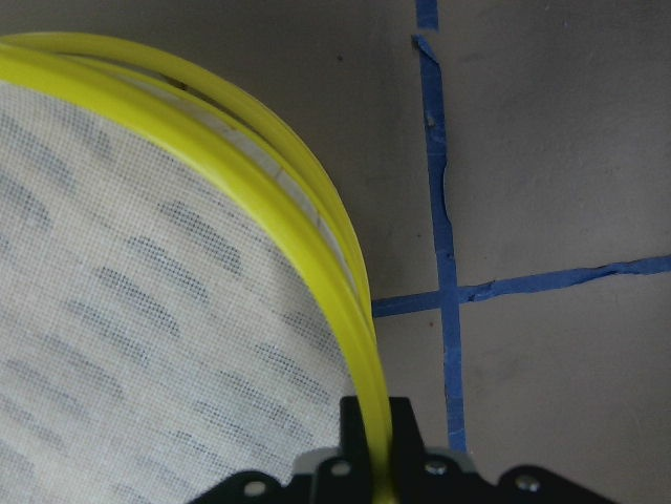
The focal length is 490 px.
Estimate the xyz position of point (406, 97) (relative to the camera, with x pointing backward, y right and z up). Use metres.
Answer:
(-0.235, 0.033, 0.075)

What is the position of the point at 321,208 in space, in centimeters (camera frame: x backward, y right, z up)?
(-13.6, -0.5, 1.2)

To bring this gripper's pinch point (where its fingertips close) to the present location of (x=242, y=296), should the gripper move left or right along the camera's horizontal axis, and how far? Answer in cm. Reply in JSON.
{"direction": "left", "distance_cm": 4.1}

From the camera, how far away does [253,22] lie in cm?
22.1

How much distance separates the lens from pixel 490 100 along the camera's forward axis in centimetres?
23.9

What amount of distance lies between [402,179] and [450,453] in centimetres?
15.2

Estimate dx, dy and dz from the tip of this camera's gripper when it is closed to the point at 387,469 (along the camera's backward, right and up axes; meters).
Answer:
(0.029, 0.002, -0.001)

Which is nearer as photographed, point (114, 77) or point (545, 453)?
point (114, 77)

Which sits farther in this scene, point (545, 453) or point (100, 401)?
point (545, 453)

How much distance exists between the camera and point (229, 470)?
16.7cm

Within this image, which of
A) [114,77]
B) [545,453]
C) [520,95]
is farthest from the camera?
[545,453]

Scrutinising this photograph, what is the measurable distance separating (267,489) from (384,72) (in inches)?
7.46

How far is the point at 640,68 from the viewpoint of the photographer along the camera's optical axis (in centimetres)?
24.1

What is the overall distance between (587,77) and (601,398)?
0.602ft

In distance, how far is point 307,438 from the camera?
0.161 metres

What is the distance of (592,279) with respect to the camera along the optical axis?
269 millimetres

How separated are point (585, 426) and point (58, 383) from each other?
0.930ft

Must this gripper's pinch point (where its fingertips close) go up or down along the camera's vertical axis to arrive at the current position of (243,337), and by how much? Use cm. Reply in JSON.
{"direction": "up", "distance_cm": 3.1}

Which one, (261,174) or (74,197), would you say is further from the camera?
(74,197)

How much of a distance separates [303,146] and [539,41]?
0.124 metres

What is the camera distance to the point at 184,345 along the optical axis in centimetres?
15.6

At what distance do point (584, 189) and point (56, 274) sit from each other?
243 millimetres

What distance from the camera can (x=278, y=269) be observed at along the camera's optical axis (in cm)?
14.5

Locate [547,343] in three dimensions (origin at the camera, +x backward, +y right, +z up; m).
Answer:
(-0.277, 0.119, -0.052)

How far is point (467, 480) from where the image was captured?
0.360 ft

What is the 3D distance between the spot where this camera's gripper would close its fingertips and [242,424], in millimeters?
43

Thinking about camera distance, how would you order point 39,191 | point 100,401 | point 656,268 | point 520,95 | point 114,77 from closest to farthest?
point 114,77
point 39,191
point 100,401
point 520,95
point 656,268
